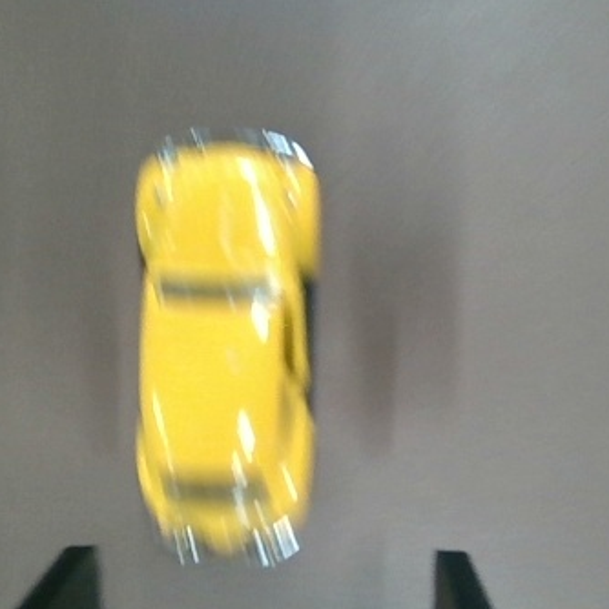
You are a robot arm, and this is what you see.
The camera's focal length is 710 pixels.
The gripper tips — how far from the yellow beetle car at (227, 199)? About 8.7 cm.
